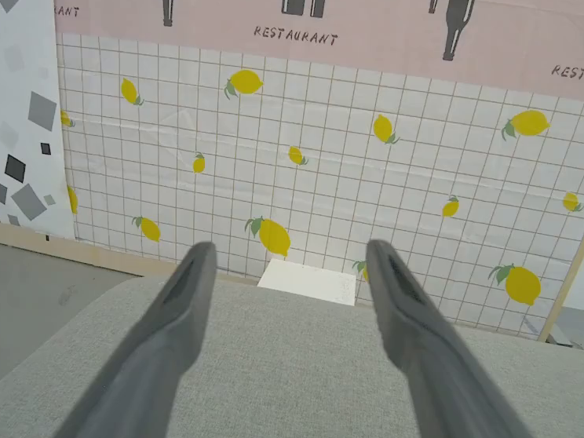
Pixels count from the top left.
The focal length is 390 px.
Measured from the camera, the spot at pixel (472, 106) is 81.3 centimeters away.
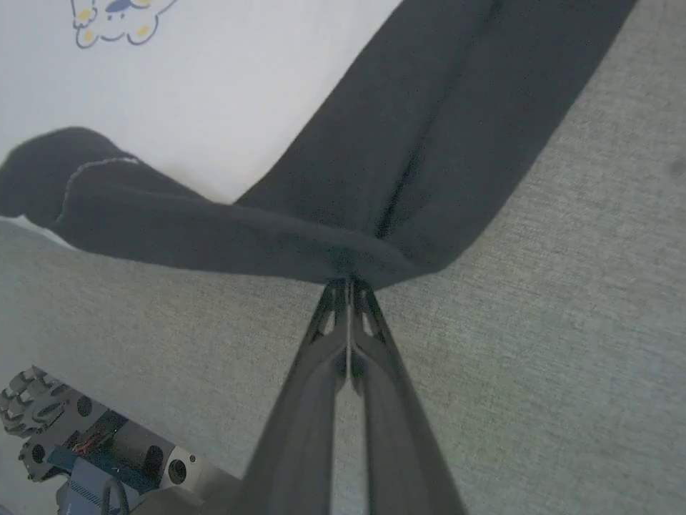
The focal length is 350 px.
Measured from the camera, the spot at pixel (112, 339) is 16.2 centimeters away.
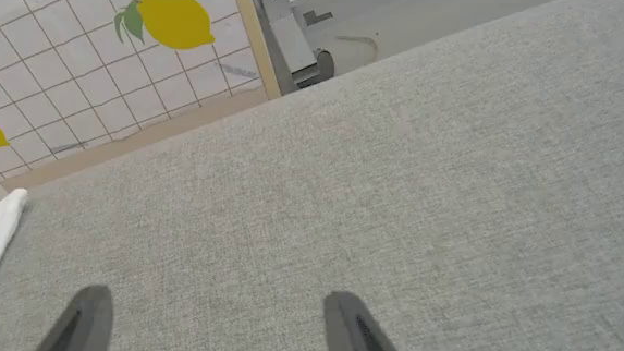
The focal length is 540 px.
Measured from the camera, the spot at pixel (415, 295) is 16.3 centimeters away.
